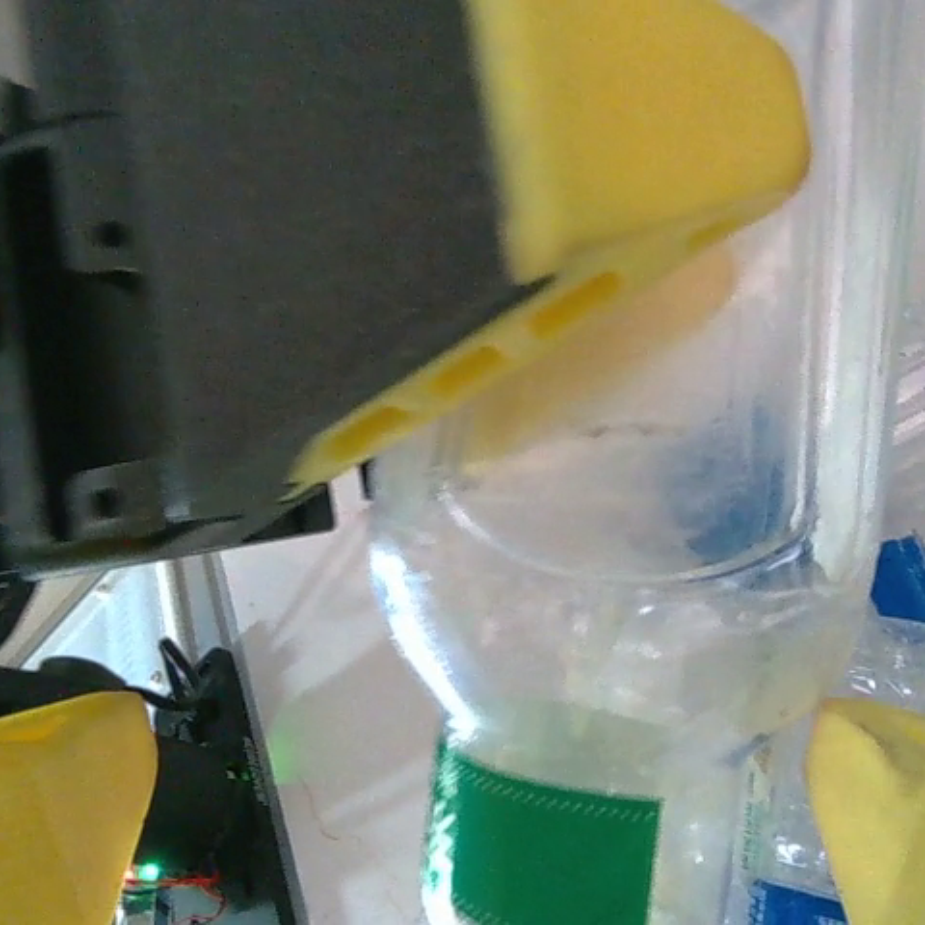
### Where along the depth axis is the held bottle at (629, 636), counting from the camera?
(A) 8.3 cm (B) 15.0 cm
A

### Lateral offset, tool tip to the held bottle at (629, 636)? I need it in cm.
right: 1.6 cm

### How far above or below the gripper's pointing line is the held bottle at (629, 636) in the wrist camera image? I need it in cm.
up: 1.8 cm

